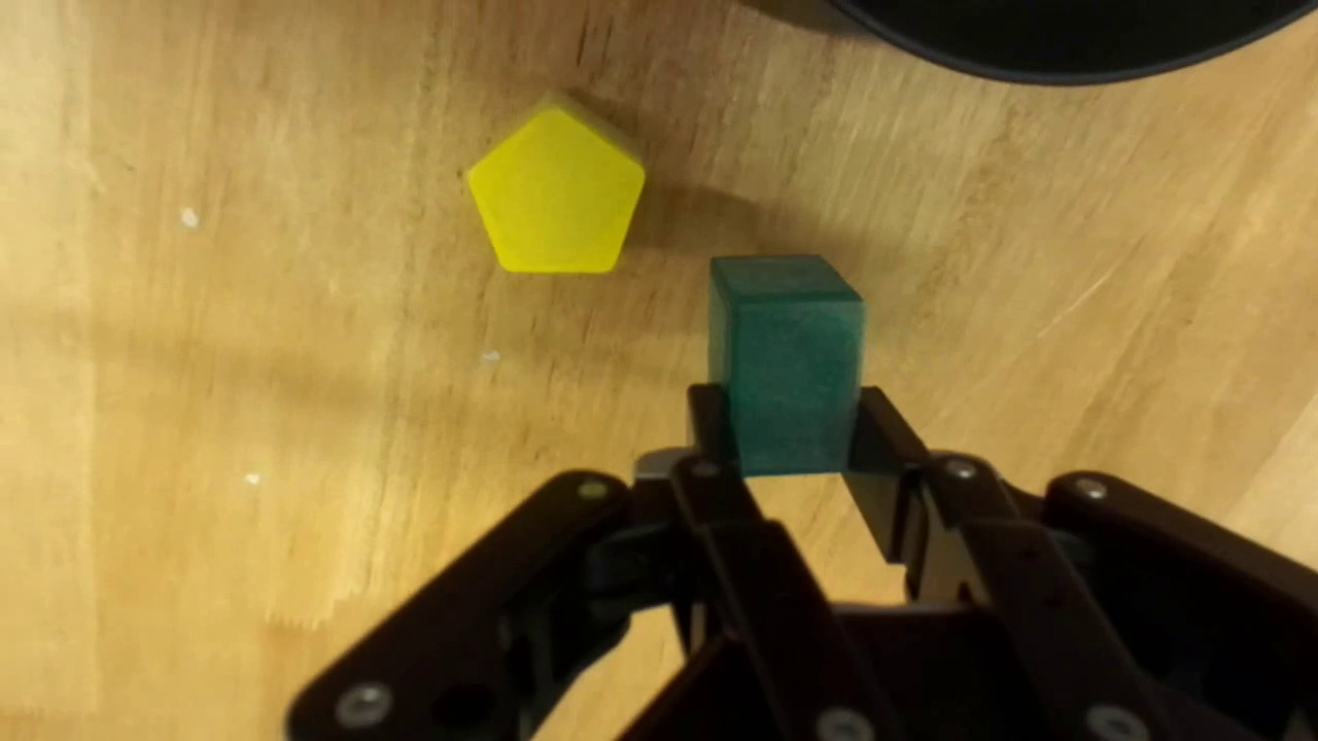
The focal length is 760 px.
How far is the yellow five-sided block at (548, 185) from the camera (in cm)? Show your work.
Actual span ≈ 3.6 cm
Endpoints: (506, 138), (617, 261)
Span in the image = √((617 - 506)² + (261 - 138)²) = 166 px
Distance from the camera = focal length · actual span / span in the image = 760 · 3.6 / 166 = 16.5 cm
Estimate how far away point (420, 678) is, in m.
0.08
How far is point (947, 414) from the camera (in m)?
0.25
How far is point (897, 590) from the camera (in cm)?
28.4
